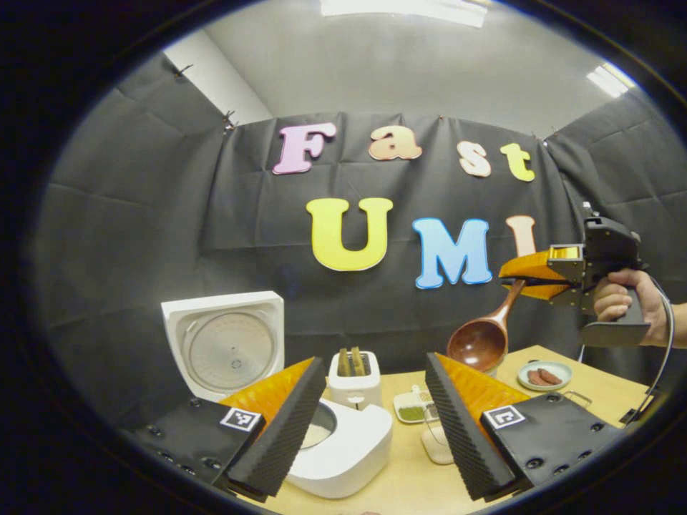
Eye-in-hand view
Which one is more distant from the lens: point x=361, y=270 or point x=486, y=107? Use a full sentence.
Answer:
Checking point x=361, y=270 against point x=486, y=107, the farther from the camera turns out to be point x=486, y=107.
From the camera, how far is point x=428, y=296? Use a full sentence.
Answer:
In this image, the depth of point x=428, y=296 is roughly 85.9 cm.
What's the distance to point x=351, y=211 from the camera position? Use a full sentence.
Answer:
From the viewpoint of this photo, point x=351, y=211 is 90.3 cm away.
